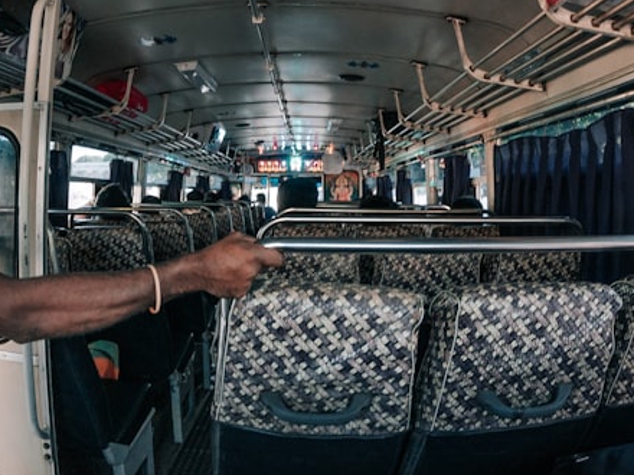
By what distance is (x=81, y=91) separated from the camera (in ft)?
16.8

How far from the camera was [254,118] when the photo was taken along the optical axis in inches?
439

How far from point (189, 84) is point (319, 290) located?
6.61 meters

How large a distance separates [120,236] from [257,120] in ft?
27.4

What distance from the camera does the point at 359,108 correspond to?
10068 millimetres

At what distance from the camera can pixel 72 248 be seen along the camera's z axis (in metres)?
3.36

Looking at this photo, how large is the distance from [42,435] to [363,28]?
188 inches

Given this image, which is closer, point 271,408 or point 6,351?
point 271,408

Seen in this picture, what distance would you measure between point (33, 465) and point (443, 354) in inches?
91.4

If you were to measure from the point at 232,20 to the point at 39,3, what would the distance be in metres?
2.73

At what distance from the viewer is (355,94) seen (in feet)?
28.7

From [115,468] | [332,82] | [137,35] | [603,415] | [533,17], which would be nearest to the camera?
[603,415]

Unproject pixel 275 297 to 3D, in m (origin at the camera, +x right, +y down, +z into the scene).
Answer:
(-0.16, 0.19, 1.71)

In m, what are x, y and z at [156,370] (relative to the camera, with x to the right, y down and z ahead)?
(-1.38, 1.07, 4.02)

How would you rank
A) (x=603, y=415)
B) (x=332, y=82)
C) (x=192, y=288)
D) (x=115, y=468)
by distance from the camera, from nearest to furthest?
1. (x=192, y=288)
2. (x=603, y=415)
3. (x=115, y=468)
4. (x=332, y=82)

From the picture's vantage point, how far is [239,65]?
21.4 ft

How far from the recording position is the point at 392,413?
1946 millimetres

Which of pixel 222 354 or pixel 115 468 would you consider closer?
pixel 222 354

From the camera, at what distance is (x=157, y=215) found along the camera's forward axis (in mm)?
4917

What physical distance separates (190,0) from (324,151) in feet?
47.9

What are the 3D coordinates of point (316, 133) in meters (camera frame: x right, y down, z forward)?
(-0.17, -3.23, 14.17)

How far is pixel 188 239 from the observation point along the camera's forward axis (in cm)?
501

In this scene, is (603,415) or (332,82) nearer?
(603,415)
